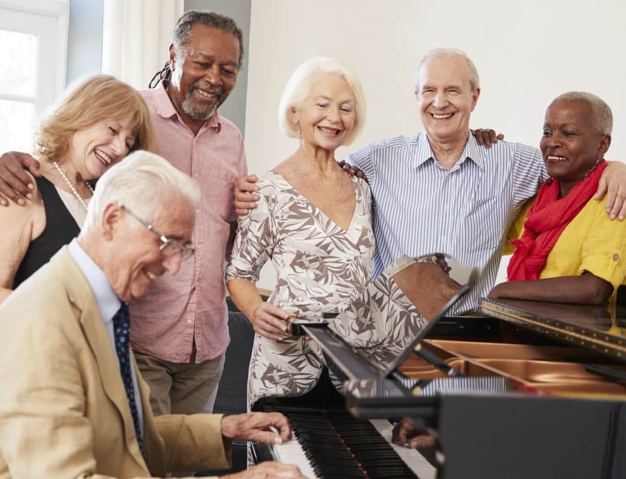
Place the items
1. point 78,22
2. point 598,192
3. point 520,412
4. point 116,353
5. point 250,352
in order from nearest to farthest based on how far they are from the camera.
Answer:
point 520,412, point 116,353, point 598,192, point 250,352, point 78,22

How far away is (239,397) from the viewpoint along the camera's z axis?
4.00m

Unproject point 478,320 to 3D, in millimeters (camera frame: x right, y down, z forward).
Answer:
(498, 244, 2224)

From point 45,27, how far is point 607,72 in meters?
3.47

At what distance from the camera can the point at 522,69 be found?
11.9 feet

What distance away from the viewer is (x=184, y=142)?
2.60 metres

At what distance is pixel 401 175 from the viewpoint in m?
2.61

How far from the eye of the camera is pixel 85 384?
1.44 meters

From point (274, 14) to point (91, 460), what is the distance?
4398 millimetres

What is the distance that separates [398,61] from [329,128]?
2.23 meters

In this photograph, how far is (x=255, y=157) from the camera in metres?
5.45

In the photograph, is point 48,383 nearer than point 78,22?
Yes

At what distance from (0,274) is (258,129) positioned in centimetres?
354

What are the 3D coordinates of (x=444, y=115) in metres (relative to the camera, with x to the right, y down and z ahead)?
(0.45, -0.43, 2.55)

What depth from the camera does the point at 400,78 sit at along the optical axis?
439 cm

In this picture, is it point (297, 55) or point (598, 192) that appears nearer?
point (598, 192)

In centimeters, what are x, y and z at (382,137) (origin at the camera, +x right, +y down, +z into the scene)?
(43, -63, 453)

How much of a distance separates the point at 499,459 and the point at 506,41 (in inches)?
113

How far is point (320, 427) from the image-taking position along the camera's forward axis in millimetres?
1867

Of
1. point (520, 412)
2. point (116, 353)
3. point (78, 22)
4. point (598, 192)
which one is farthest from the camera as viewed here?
point (78, 22)

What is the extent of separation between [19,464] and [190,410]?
1.33 metres

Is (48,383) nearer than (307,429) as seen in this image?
Yes

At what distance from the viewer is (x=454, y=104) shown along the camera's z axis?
2544mm
